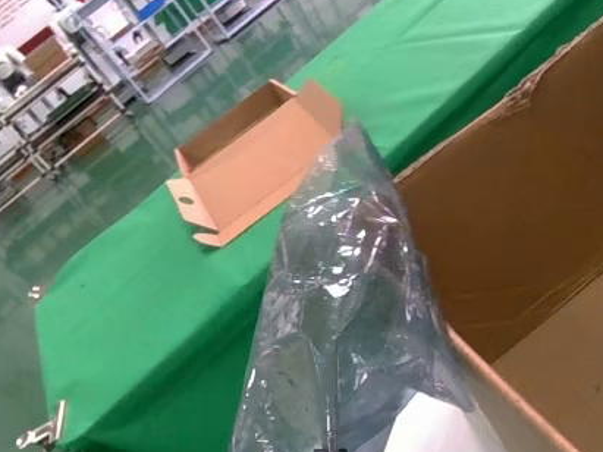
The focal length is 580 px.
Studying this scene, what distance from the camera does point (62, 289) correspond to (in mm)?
1081

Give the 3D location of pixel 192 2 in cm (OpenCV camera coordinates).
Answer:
(-123.5, -254.7, 671.7)

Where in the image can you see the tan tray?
[254,159]

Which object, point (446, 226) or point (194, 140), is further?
point (194, 140)

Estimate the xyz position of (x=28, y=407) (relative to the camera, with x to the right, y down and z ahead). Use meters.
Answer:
(-1.304, 0.866, 2.710)

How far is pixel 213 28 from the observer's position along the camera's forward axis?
7134 mm

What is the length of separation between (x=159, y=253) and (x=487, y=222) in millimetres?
698

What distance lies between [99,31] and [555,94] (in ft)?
23.20

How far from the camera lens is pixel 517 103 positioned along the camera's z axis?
321 mm

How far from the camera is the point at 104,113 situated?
679.2 centimetres

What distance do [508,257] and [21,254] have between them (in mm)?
5338

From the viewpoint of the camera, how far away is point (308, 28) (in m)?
5.57

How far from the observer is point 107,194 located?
5.10 meters

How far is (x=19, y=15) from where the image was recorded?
7.40 m

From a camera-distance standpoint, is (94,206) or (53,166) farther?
(53,166)

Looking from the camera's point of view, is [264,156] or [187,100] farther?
[187,100]

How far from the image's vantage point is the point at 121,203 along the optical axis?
15.436ft

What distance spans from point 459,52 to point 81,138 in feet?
21.37
